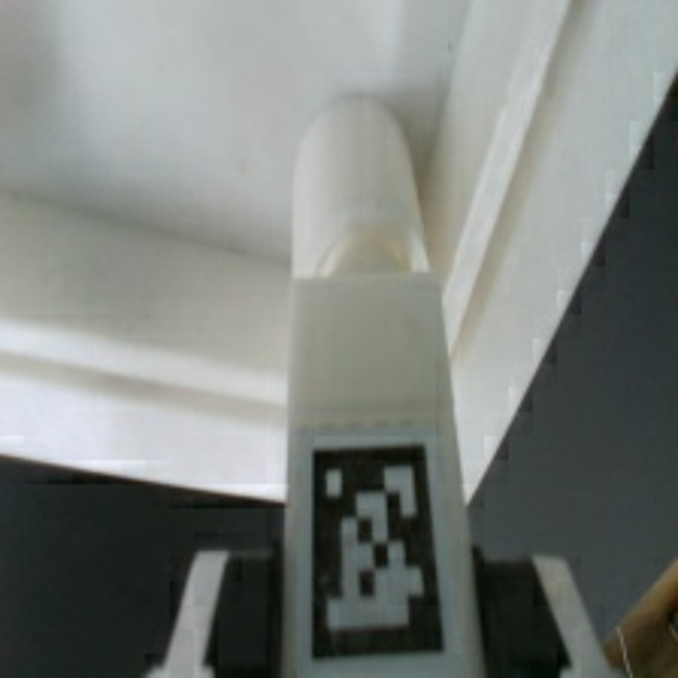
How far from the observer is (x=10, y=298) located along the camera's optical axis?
118mm

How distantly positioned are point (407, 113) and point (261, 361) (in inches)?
2.15

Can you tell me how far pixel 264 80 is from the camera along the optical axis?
0.12 m

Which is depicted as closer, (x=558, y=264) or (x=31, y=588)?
(x=558, y=264)

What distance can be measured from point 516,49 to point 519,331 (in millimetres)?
42

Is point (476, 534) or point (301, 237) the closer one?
point (301, 237)

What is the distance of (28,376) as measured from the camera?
12.2cm

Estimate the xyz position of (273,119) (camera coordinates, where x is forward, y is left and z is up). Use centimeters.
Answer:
(12.7, 1.9, 3.2)

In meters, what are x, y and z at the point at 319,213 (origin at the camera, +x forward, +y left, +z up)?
(0.115, 0.006, 0.016)

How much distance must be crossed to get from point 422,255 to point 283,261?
5.0 cm

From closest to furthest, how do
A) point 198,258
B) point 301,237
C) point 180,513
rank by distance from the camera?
point 301,237 < point 198,258 < point 180,513

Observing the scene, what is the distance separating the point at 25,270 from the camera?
0.12 meters

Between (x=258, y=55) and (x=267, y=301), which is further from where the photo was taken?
(x=267, y=301)

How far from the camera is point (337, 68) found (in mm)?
122

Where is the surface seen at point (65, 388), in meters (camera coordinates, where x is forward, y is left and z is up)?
(0.124, 0.072, -0.008)

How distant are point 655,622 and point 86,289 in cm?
218.3

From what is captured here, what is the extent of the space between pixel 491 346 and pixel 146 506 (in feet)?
0.47

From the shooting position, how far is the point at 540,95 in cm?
9.7

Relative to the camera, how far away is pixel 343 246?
0.11 m

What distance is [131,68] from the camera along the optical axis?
119 mm

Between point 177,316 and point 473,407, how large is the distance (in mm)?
83

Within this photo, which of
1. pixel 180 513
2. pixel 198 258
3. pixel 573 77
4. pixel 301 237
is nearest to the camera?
pixel 573 77

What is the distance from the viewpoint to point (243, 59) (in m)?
0.12
